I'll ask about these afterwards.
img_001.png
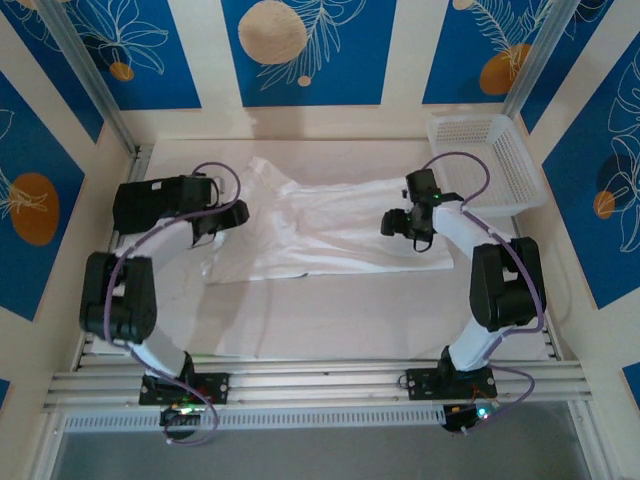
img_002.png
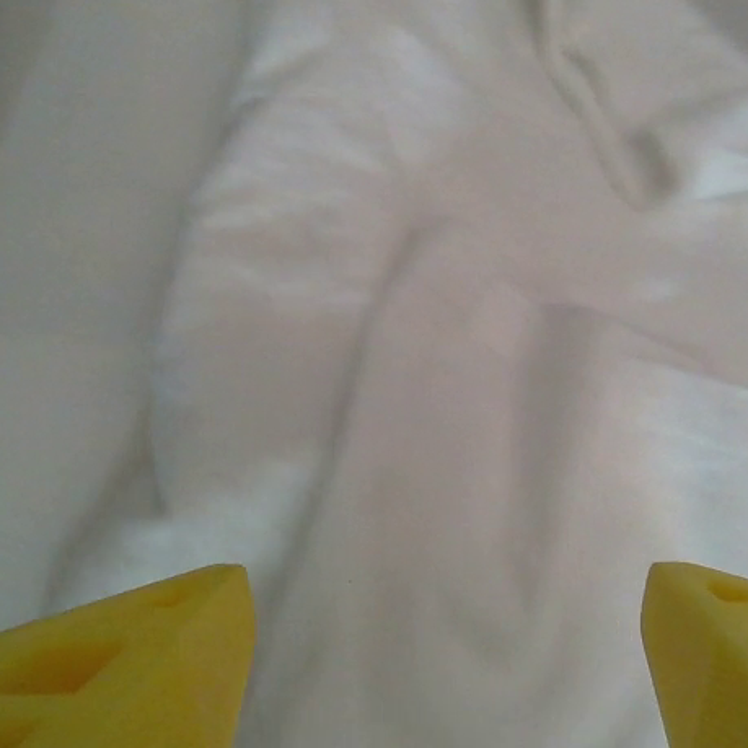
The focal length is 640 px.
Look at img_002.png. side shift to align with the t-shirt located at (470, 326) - 0.7 cm right
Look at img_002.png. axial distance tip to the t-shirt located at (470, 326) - 10.6 cm
